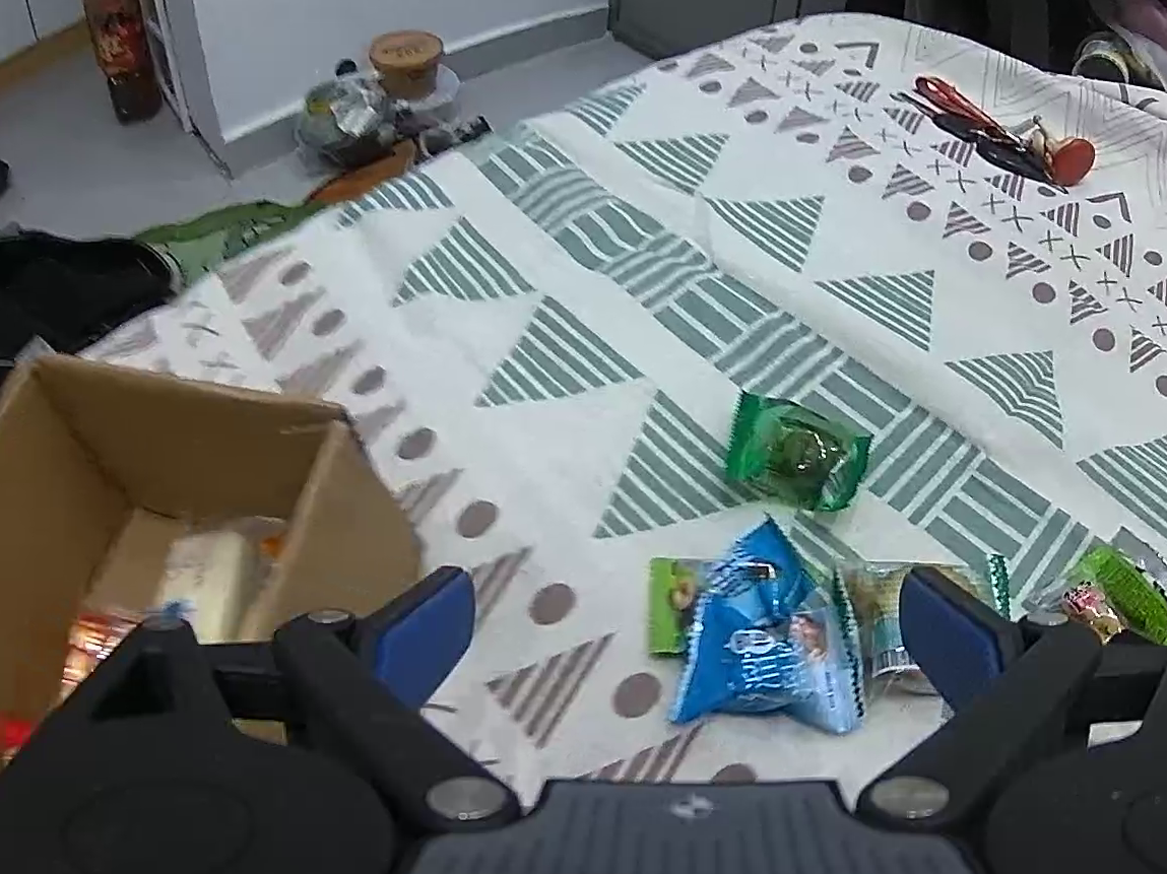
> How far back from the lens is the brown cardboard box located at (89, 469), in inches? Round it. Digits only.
9
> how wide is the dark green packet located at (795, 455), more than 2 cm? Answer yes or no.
yes
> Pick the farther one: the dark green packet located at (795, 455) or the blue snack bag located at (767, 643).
dark green packet
